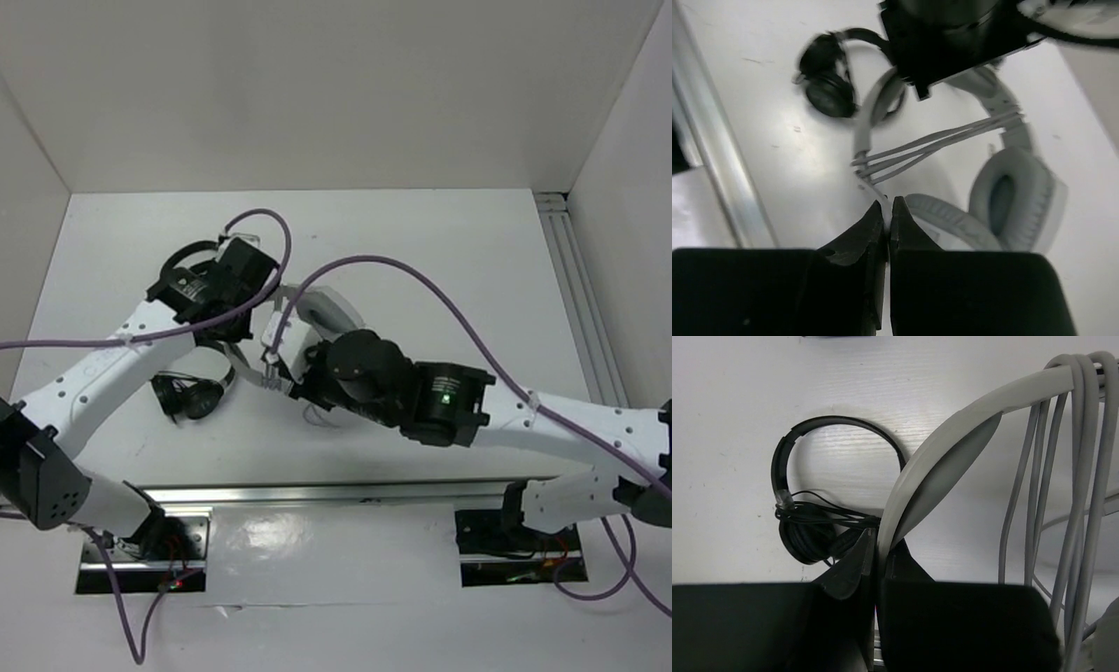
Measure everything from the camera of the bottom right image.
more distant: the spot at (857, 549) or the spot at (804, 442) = spot at (804, 442)
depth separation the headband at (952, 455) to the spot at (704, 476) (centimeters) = 26.5
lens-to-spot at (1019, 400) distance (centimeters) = 9.9
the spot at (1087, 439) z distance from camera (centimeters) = 9.8
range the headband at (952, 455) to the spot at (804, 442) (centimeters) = 26.9
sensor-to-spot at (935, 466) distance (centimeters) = 10.7
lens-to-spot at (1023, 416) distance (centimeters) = 28.3
